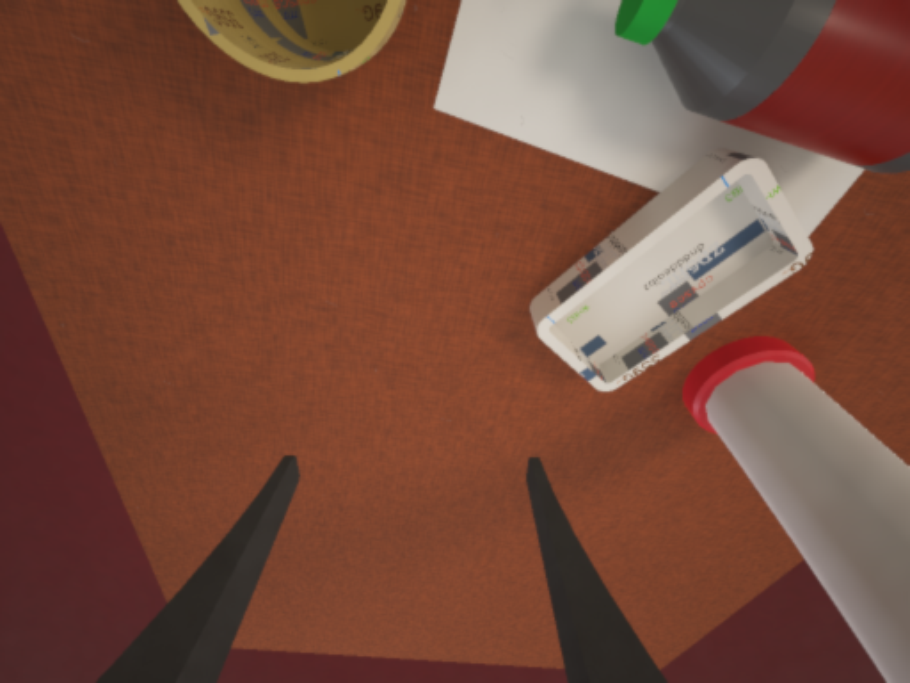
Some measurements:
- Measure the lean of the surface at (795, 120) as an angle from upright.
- 39°
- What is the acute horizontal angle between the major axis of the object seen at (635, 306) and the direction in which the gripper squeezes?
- 47°
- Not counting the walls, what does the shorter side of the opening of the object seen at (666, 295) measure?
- 70 mm
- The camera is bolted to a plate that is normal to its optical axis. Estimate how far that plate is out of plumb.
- 56°
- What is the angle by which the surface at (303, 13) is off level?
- 0°
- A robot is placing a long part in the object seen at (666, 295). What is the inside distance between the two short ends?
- 137 mm
